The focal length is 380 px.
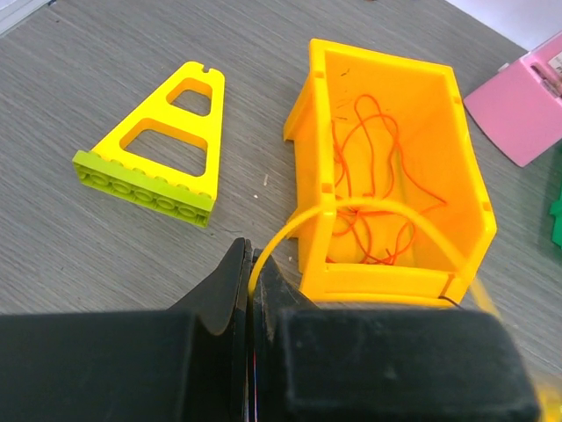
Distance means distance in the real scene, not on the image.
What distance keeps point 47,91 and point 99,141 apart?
0.196 ft

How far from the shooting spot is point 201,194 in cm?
25.8

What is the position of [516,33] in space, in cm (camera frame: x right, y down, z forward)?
(30.5, -23.0, 50.6)

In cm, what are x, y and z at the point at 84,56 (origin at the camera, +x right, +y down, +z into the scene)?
(-16.5, -12.9, 30.8)

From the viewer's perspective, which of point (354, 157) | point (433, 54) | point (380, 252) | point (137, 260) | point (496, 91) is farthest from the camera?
point (433, 54)

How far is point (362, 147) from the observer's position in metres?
0.345

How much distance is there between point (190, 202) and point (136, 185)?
38 mm

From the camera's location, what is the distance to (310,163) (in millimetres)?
272

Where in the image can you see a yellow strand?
(344, 203)

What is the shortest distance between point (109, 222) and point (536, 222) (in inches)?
15.01

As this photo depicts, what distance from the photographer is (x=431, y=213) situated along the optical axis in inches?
11.73

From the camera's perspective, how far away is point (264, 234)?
289 millimetres

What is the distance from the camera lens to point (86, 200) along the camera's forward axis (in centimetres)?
26.1

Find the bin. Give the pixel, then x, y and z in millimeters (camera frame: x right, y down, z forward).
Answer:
(384, 62), at (77, -111, 289)

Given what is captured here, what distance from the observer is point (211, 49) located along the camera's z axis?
1.145ft

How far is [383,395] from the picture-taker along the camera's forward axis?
0.101 ft

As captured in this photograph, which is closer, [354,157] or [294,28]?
[354,157]

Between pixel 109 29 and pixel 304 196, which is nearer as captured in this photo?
pixel 304 196
